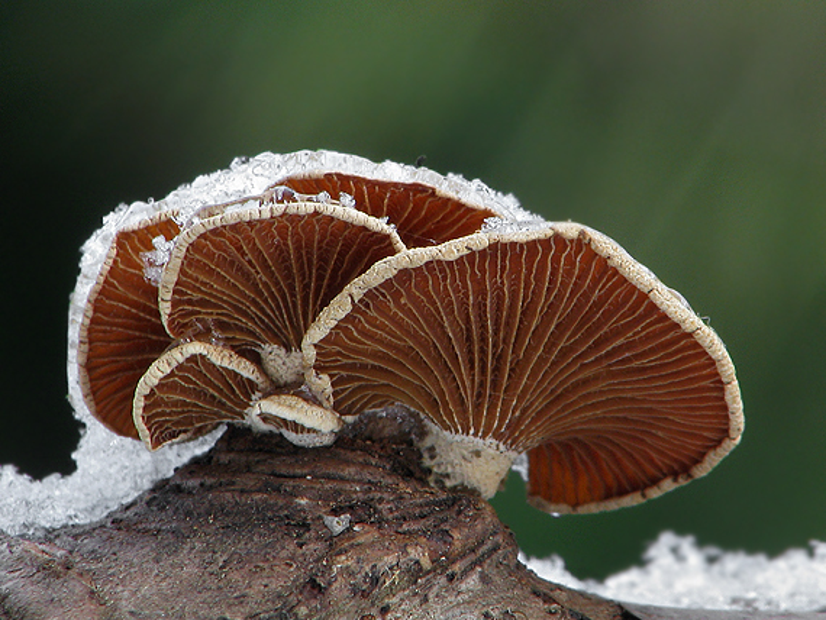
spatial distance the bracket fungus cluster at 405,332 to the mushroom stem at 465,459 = 0.3 inches
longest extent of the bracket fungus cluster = 1.1 inches
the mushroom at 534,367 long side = 0.7 inches
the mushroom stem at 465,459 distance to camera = 2.1 inches
